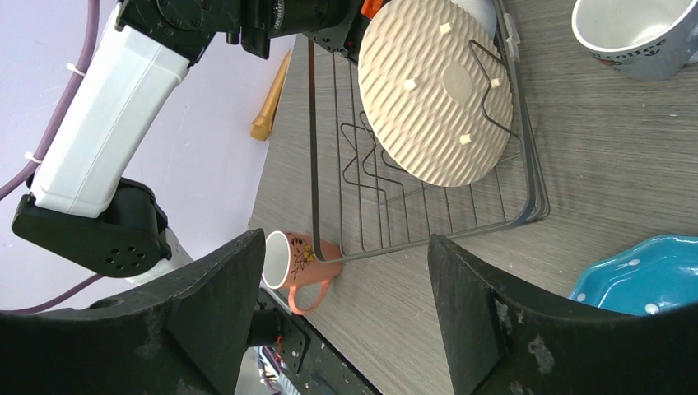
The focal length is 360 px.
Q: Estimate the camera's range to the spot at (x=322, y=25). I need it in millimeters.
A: 337 mm
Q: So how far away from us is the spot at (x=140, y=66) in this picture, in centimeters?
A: 26.9 cm
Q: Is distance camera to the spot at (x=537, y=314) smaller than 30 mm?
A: No
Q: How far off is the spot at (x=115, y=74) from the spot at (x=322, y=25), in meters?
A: 0.181 m
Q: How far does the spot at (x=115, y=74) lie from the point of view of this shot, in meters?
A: 0.267 m
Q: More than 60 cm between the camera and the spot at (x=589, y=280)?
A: No
